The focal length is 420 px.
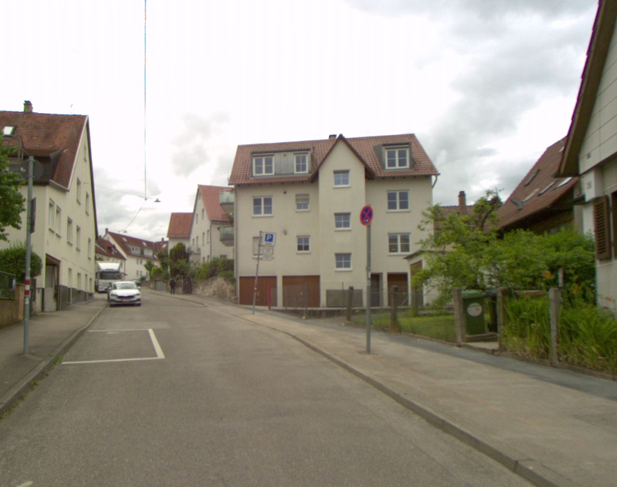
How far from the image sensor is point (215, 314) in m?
20.0

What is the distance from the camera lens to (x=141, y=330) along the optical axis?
12.4 metres

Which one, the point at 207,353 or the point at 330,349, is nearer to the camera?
the point at 207,353

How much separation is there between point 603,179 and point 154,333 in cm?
1080

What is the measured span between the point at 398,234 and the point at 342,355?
780 inches

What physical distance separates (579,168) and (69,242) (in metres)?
22.1

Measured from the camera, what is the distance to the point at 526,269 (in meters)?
11.2

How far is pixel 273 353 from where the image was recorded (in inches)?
404

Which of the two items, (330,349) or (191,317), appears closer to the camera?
(330,349)

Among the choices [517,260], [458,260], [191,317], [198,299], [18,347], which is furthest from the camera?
[198,299]

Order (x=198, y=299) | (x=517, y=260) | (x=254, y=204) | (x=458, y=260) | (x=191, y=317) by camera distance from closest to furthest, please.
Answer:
1. (x=458, y=260)
2. (x=517, y=260)
3. (x=191, y=317)
4. (x=254, y=204)
5. (x=198, y=299)

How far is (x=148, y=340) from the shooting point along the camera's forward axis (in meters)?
10.5

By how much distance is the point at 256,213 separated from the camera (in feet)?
96.1

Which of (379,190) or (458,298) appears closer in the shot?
(458,298)

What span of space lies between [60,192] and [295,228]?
1469 cm

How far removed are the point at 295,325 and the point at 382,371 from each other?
343 inches

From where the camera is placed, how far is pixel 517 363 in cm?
796

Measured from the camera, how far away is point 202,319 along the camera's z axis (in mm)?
16517

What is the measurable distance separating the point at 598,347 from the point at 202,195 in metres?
45.2

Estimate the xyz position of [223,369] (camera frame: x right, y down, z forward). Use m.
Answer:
(-1.73, 2.49, 7.93)

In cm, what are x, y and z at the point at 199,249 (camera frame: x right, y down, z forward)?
(-1285, 67, 4674)

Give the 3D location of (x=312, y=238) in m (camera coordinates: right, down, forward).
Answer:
(-0.13, -0.27, 28.36)

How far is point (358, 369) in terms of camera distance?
26.4ft
